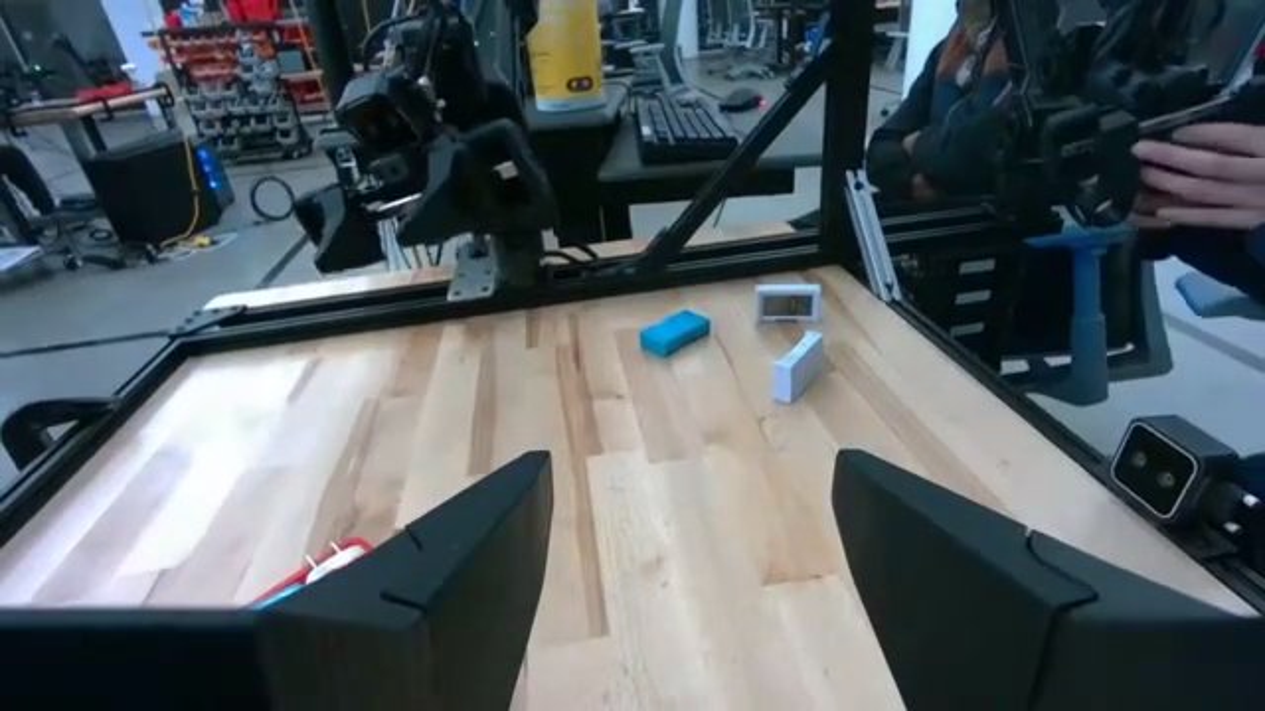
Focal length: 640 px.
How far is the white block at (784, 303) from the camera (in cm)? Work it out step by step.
True size: about 6.0 cm
Endpoints: (758, 303), (821, 303)
Size in pixels = 821 - 758 = 63 px
Depth = focal length * true size / size in pixels = 640 * 6.0 / 63 = 61.0 cm
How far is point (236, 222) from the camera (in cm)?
429.3
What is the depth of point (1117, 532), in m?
0.36
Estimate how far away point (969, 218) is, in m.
0.76
